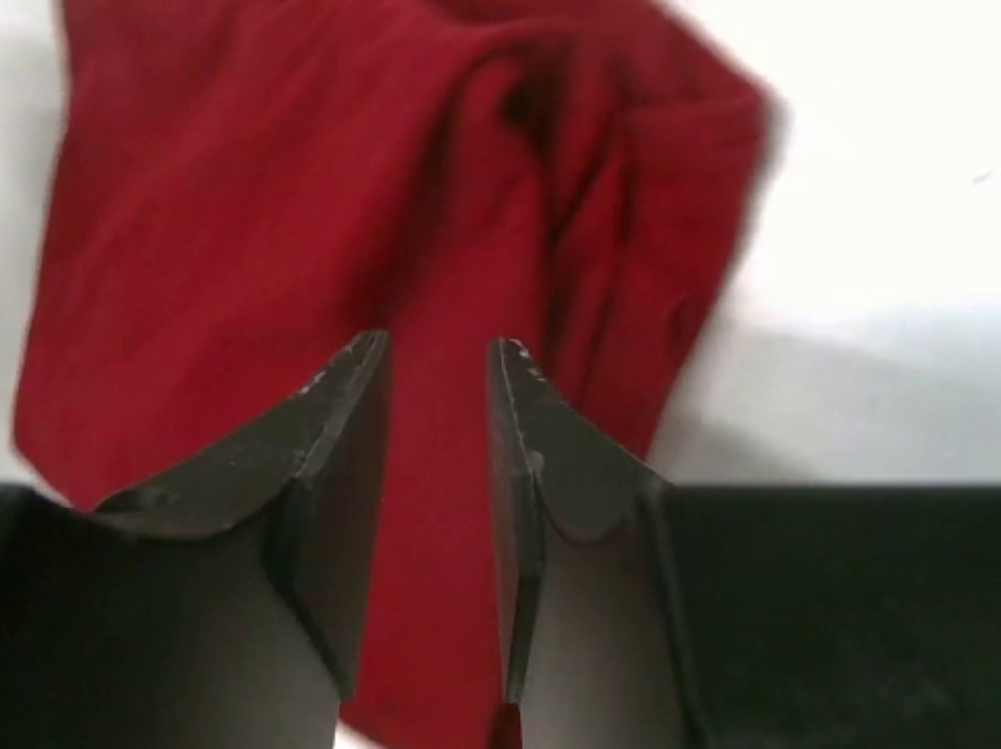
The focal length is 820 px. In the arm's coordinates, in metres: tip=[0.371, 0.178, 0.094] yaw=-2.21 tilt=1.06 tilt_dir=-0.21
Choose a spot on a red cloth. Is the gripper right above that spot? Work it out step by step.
Red cloth: pixel (456, 163)
Spot straight below the gripper: (603, 343)
Gap right in the picture ≈ -0.028 m
Gap up in the picture ≈ 0.044 m
Picture right, in the arm's axes = (cos(yaw), sin(yaw)) = (cos(-2.21), sin(-2.21)) = (-0.597, -0.803)
Picture up, in the arm's axes = (-sin(yaw), cos(yaw)) = (0.803, -0.597)
Move = gap right × picture right + gap up × picture up = -0.028 × (-0.597, -0.803) + 0.044 × (0.803, -0.597) = (0.052, -0.004) m
Target = tip + move = (0.371, 0.178) + (0.052, -0.004) = (0.423, 0.174) m
Distance to move = √(0.052² + (-0.004)²) = 0.052 m
Lined up (within 0.02 m)? 0.052 ≥ 0.02, so no
